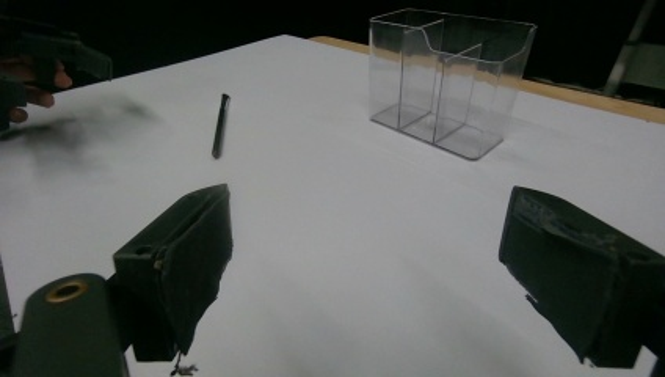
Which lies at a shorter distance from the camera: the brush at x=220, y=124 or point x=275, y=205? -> point x=275, y=205
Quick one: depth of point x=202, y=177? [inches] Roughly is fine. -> 12
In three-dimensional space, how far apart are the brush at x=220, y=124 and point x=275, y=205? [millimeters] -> 152
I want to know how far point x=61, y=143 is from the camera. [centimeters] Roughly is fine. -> 37
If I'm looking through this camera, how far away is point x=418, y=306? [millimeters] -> 188
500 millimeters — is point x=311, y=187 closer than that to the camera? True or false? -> true
